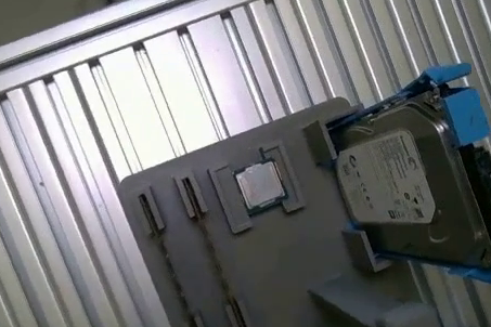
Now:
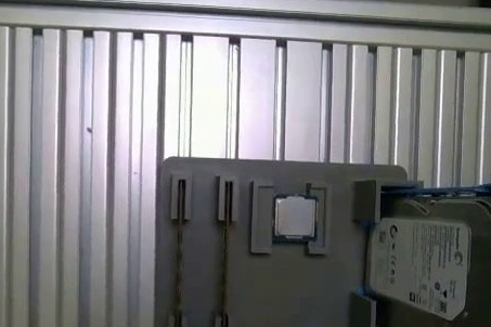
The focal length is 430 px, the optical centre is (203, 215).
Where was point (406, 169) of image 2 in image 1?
[346, 96]
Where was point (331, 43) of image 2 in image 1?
[227, 11]
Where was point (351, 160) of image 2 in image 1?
[292, 110]
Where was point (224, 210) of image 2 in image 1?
[192, 206]
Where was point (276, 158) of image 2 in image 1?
[222, 137]
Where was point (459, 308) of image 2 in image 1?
[431, 208]
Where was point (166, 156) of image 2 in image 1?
[120, 178]
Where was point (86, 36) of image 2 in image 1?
[1, 100]
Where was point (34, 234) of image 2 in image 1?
[31, 299]
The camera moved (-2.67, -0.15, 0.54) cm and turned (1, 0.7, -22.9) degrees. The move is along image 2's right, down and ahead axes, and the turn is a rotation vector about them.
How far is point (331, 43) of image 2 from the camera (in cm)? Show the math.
In image 1: (227, 11)
Lens distortion: small
With the camera's turn undone = (227, 11) rotated by (-1, -0.7, 22.9) degrees = (297, 44)
Disparity in x = 297 - 331 = -34 px
Pixels from centre = 297 - 203 = 94 px
Depth = (focal length * move right - pixels from centre * move ahead) / disparity = (430 * (-2.67) - 94 * 0.54) / (-34) = (-1148.1 - 50.76) / (-34) = -1198.86 / (-34) = 35.3 cm
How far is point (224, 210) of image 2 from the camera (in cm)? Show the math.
In image 1: (192, 206)
Lens distortion: small
With the camera's turn undone = (192, 206) rotated by (-1, -0.7, 22.9) degrees = (190, 209)
Disparity in x = 190 - 224 = -34 px
Pixels from centre = 190 - 203 = -13 px
Depth = (focal length * move right - pixels from centre * move ahead) / disparity = (430 * (-2.67) - (-13) * 0.54) / (-34) = (-1148.1 - (-7.02)) / (-34) = -1141.08 / (-34) = 33.6 cm
